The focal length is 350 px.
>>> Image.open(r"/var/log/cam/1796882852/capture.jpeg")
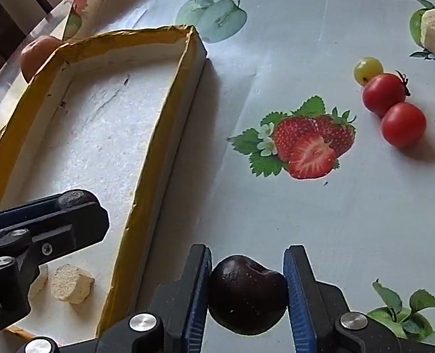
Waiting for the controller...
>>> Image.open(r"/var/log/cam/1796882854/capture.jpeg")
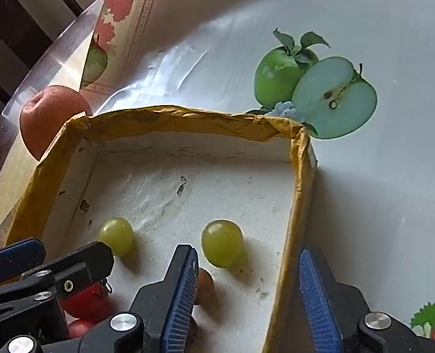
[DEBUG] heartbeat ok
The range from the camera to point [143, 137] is 24.8 cm.
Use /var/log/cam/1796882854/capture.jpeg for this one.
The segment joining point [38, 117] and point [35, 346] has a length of 23.9 cm.
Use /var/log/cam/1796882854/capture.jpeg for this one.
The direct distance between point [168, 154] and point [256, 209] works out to 8.0 cm.
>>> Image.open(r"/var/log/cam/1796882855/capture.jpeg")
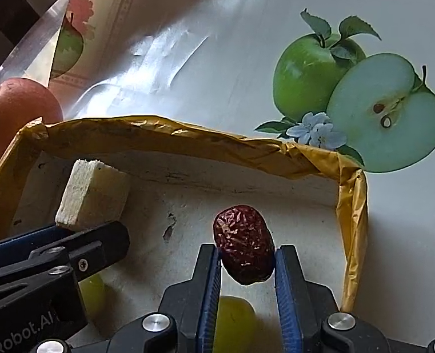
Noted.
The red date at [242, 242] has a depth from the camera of 12.3 cm.
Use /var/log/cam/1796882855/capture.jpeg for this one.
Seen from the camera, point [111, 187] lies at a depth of 16.9 cm.
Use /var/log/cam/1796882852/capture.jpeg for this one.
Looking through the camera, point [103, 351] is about 6.7 cm away.
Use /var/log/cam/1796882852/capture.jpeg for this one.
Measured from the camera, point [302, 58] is 29.1 cm away.
